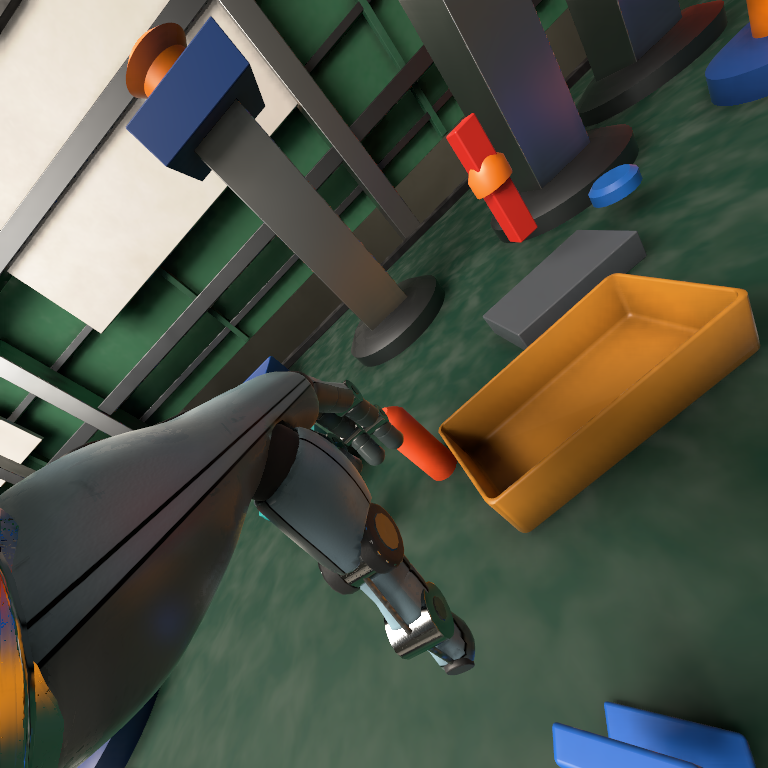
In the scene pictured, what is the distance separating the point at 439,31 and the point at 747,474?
63.2cm

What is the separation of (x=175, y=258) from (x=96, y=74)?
65.1cm

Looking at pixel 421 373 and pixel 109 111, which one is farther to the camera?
pixel 109 111

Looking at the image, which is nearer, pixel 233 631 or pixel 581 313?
pixel 581 313

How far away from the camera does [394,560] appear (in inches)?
4.38

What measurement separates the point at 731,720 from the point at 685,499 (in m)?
0.106

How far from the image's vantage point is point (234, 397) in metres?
0.104

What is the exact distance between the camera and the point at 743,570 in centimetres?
17.8

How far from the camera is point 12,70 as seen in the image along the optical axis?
1167 millimetres

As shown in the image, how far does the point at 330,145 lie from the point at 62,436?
207.3 centimetres

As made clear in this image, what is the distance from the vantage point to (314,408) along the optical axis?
13.6 cm

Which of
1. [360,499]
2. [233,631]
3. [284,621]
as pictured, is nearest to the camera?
[360,499]

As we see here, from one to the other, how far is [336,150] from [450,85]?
1.071m

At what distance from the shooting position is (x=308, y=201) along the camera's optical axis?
1.840 feet

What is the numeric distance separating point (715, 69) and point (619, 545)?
62.9cm

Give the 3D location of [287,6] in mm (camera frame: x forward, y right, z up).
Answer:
(1312, -379, 1485)

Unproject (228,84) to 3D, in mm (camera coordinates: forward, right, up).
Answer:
(451, -210, 405)

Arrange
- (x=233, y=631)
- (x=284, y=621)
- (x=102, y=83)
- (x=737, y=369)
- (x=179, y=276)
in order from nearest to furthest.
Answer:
(x=737, y=369), (x=284, y=621), (x=233, y=631), (x=102, y=83), (x=179, y=276)

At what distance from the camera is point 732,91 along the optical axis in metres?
0.420

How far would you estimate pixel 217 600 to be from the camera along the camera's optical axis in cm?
52.5

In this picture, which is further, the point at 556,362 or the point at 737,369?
the point at 556,362

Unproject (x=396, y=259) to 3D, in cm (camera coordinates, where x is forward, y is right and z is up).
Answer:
(111.2, 4.2, 41.5)

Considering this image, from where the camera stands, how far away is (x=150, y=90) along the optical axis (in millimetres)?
482
